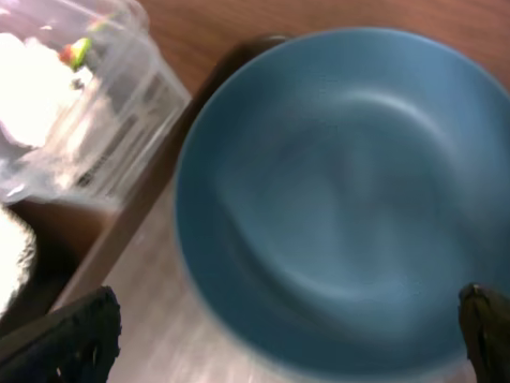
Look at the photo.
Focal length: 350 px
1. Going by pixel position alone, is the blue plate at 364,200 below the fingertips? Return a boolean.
false
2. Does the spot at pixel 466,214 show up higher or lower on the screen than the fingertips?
higher
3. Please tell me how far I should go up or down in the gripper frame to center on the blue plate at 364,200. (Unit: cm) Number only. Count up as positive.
-3.3
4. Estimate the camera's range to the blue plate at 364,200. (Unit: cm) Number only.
23.3
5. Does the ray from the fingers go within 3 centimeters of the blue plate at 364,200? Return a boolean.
false
